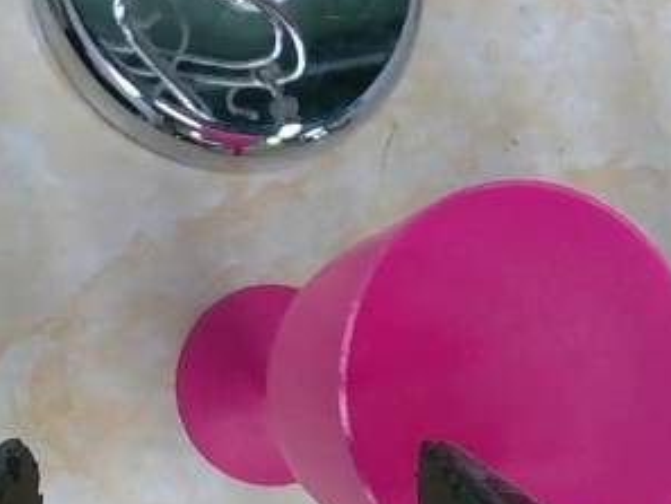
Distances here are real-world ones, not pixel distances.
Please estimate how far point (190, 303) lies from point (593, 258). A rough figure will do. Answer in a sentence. The vector from point (190, 303) to point (593, 258) has a length of 17 cm.
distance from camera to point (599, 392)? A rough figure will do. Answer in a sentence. The estimated depth of point (599, 392) from the camera is 19 cm.
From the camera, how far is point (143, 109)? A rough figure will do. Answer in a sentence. Point (143, 109) appears at a camera distance of 30 cm.
